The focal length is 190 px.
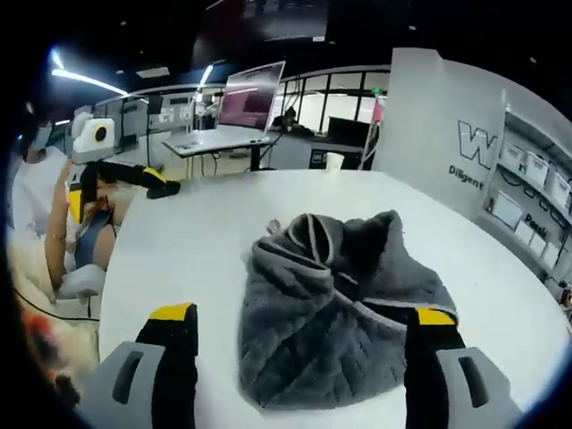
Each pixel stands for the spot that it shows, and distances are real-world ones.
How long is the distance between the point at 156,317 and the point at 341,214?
1.369 ft

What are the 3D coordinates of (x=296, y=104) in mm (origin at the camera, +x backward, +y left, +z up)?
(-4501, -6, 3284)

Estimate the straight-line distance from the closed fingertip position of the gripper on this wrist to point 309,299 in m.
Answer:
0.050

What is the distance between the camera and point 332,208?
1.518 ft

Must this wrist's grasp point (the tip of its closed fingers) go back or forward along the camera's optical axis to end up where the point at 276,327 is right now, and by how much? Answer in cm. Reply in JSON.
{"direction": "forward", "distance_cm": 2.1}

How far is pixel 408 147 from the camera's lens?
2.035 meters

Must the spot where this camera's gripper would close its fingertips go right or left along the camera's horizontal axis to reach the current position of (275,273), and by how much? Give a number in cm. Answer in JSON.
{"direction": "left", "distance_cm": 3.3}

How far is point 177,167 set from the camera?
285.3 centimetres

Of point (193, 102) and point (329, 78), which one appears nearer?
point (329, 78)

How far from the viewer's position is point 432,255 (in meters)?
0.340

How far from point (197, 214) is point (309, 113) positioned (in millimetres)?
4751

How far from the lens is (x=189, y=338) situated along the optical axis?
6.5cm

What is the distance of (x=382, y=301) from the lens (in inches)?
7.26

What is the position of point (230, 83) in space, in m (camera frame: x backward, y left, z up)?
(-0.560, 0.259, 0.546)

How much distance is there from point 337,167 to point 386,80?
10.494 ft

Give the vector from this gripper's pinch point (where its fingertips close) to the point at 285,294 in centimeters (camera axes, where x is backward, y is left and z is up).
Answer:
(-6.1, 2.2, -2.0)

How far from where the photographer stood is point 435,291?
0.574 feet

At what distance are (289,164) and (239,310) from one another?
7.583ft

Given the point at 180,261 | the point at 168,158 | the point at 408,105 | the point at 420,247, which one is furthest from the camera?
the point at 168,158

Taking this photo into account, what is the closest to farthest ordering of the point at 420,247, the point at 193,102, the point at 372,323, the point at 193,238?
the point at 372,323
the point at 193,238
the point at 420,247
the point at 193,102

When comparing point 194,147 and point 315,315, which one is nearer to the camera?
point 315,315

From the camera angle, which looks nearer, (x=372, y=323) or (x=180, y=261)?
(x=372, y=323)

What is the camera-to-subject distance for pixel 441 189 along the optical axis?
1894mm

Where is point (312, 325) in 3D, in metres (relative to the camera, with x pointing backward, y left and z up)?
(-0.159, -0.015, -0.097)

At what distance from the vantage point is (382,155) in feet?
7.655

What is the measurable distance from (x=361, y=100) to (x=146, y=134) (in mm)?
4070

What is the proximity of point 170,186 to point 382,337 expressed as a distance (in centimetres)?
53.1
